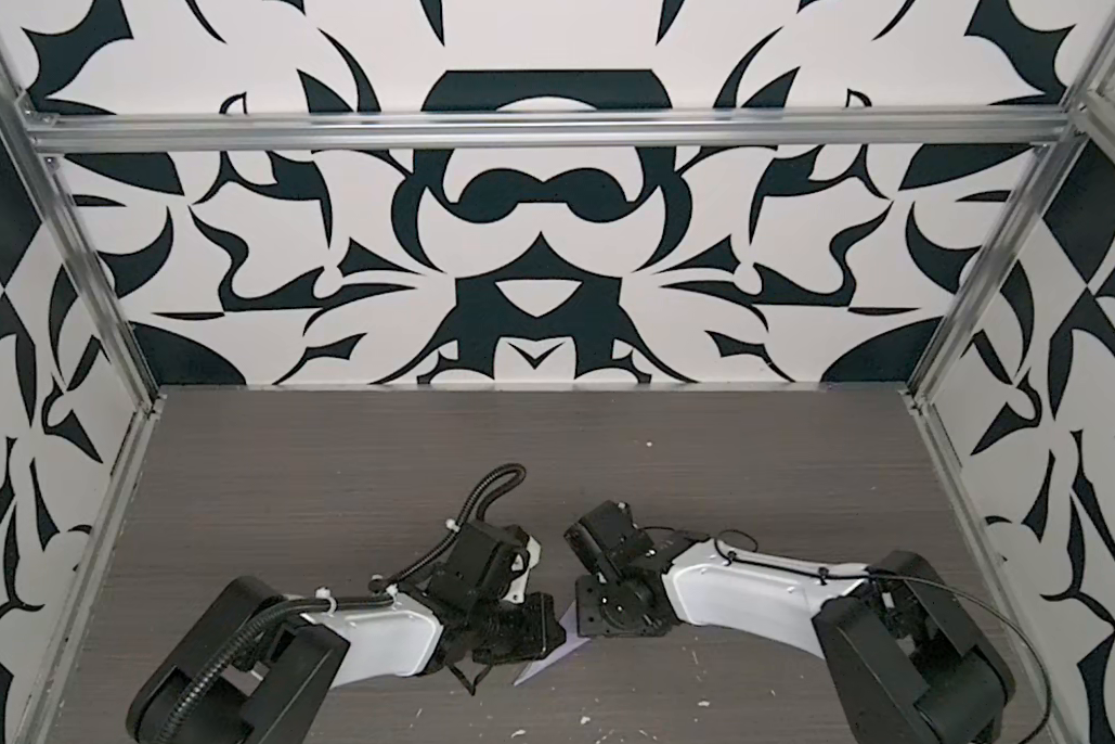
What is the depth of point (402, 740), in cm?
90.3
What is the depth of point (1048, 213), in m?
1.025
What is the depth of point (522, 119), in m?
0.951
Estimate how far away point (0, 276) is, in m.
0.933
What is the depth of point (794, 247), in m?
1.109
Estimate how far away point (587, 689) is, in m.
0.939
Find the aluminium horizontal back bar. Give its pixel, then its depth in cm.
(48, 130), 94.0 cm
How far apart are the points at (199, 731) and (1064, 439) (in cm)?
100.0
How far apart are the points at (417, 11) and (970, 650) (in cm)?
79.5
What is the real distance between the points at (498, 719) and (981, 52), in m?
0.911
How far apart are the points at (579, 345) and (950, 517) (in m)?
0.572
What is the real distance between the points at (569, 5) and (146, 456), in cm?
82.6
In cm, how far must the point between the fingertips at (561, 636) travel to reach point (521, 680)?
6.9
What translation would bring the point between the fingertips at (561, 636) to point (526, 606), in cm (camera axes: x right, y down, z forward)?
-4.4, -4.8, -8.4
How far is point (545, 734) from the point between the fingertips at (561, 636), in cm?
11.3
